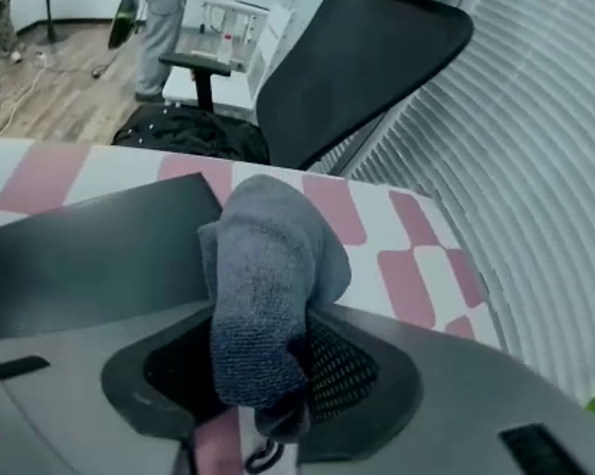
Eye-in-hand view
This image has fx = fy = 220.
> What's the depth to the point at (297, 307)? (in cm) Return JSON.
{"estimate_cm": 9.4}
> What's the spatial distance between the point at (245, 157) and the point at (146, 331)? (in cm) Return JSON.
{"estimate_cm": 58.3}
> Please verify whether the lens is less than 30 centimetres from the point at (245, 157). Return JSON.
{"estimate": false}
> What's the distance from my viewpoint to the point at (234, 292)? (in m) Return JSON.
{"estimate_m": 0.086}
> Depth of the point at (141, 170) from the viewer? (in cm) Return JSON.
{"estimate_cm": 14.6}
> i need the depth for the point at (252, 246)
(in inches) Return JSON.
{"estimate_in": 3.8}
